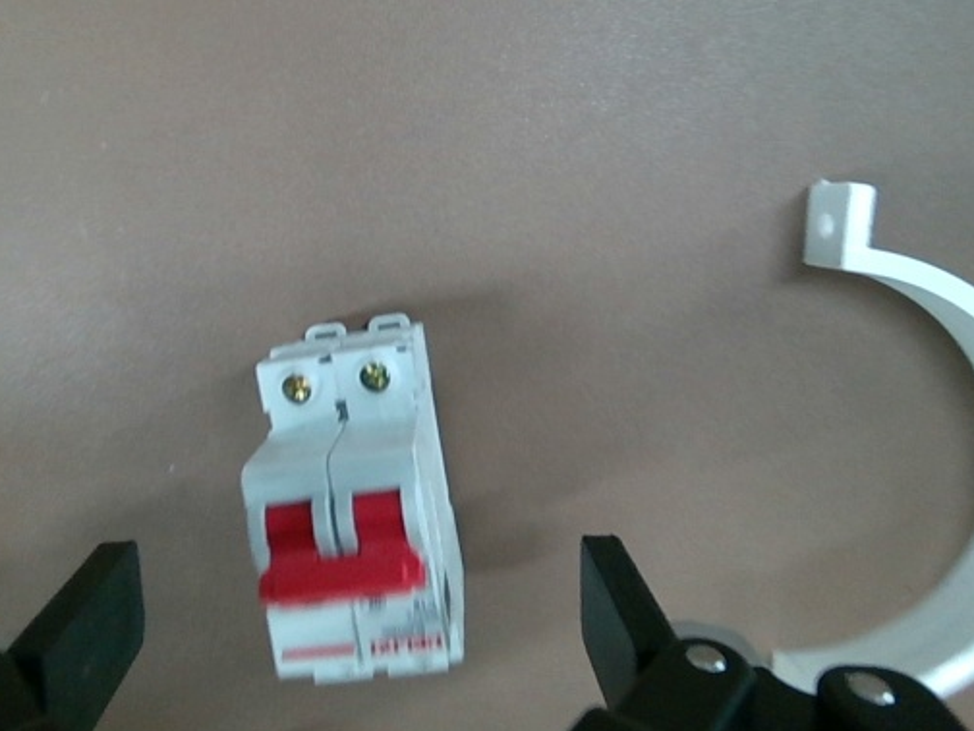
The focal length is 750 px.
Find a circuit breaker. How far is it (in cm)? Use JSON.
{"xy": [352, 519], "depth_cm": 14.3}
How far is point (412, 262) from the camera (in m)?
0.20
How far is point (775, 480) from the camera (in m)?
0.20
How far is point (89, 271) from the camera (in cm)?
20.7
